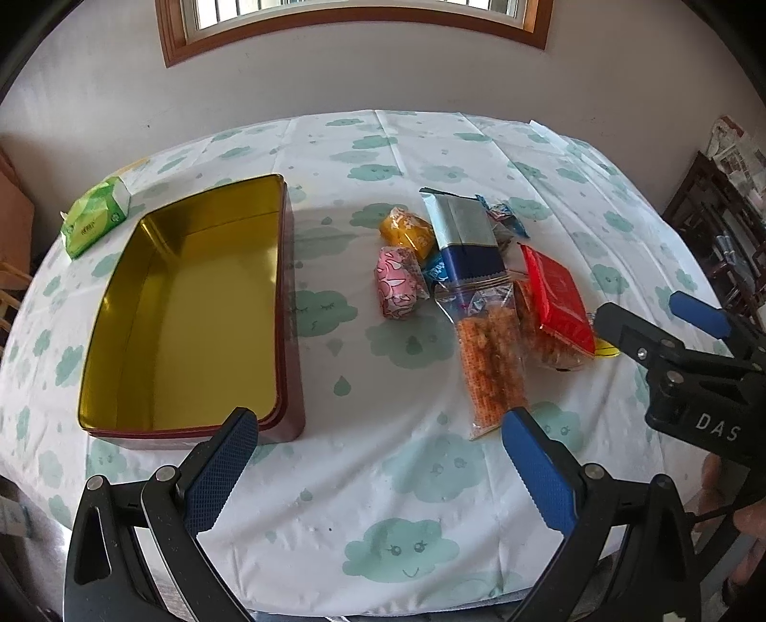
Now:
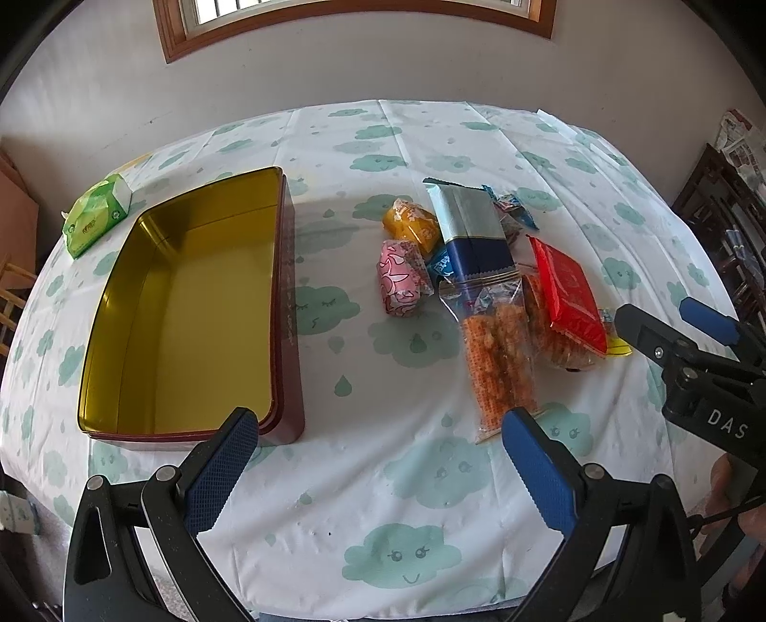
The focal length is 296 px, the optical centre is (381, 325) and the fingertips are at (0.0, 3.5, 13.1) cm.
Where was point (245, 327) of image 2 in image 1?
[245, 329]
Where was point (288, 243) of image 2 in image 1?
[289, 248]
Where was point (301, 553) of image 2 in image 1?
[301, 550]
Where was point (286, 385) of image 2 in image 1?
[288, 384]
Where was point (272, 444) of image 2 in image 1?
[273, 441]
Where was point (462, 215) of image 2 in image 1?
[456, 223]
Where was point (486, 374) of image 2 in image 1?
[480, 372]
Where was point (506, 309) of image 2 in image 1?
[498, 312]
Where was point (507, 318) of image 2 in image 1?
[499, 320]
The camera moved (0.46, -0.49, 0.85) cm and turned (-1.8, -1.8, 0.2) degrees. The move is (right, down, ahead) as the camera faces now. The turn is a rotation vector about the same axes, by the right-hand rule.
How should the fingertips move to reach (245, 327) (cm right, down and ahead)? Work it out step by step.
Same point in image 1: (245, 329)
Lens distortion: small
With the camera's turn undone = (245, 329) rotated by (1.8, 1.8, -0.2) degrees = (256, 320)
Disparity in x = 256 - 245 = 11 px
Pixels from centre = 256 - 381 = -125 px
Depth = (focal length * move right - pixels from centre * move ahead) / disparity = (296 * 0.46 - (-125) * 0.85) / 11 = (136.16 - (-106.25)) / 11 = 242.41 / 11 = 22.0 cm
Right of the camera ≈ -10.9 cm
Down from the camera ≈ 0.2 cm
From the fingertips = (right, down, depth) - fingertips = (-10.9, 0.2, 22.0) - (0.0, 3.5, 13.1) = (-10.9, -3.3, 8.9) cm
Would closing now pinch that exact spot? no
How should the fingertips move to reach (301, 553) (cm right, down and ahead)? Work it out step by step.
Same point in image 1: (301, 550)
Lens distortion: too large to triangulate
Estimated depth ≈ 13.4 cm
Right of the camera ≈ -4.8 cm
Down from the camera ≈ 13.7 cm
From the fingertips = (right, down, depth) - fingertips = (-4.8, 13.7, 13.4) - (0.0, 3.5, 13.1) = (-4.8, 10.2, 0.3) cm
Would closing now pinch that exact spot? no
